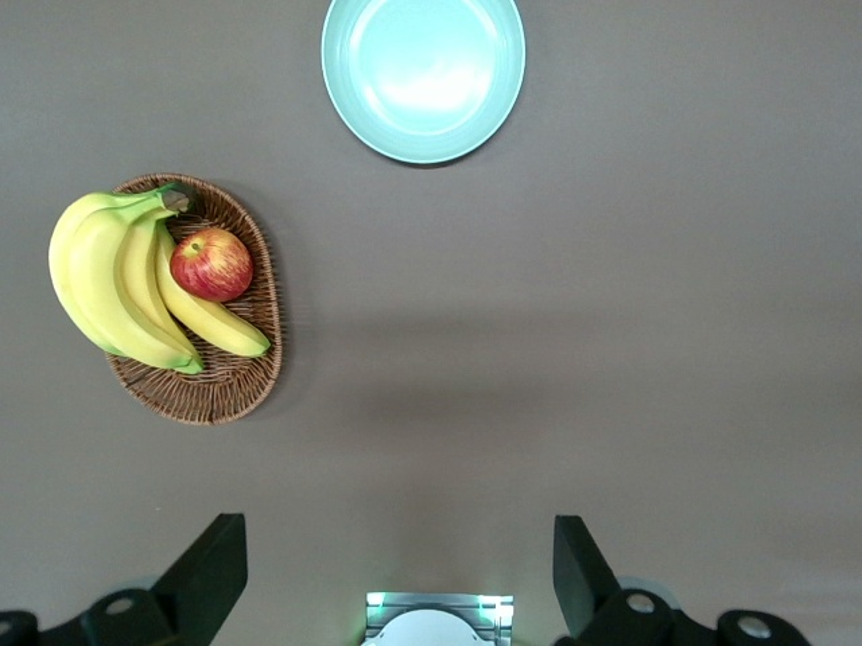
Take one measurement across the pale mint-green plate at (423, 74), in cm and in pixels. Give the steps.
Real span: about 19.2 cm
Edges: (325, 82), (521, 82)
Span in the image = 521 - 325 = 196 px
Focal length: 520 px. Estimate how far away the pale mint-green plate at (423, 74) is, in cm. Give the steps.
Distance from the camera = focal length * real span / span in the image = 520 * 19.2 / 196 = 50.9 cm
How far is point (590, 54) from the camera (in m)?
0.515
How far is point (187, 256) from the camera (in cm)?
51.6
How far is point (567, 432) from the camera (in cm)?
62.1
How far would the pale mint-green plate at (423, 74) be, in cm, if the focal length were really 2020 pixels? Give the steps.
Distance from the camera = focal length * real span / span in the image = 2020 * 19.2 / 196 = 197.9 cm
